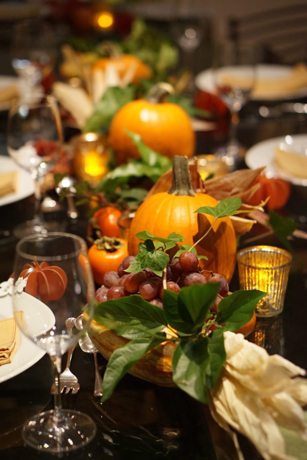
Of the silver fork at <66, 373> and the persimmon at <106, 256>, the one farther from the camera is the persimmon.
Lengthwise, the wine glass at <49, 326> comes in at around 19.1 cm.
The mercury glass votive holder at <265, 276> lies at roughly 93.4 cm from the camera.
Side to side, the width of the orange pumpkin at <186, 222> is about 11.4 cm.
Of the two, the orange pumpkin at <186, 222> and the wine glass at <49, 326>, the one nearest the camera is the wine glass.
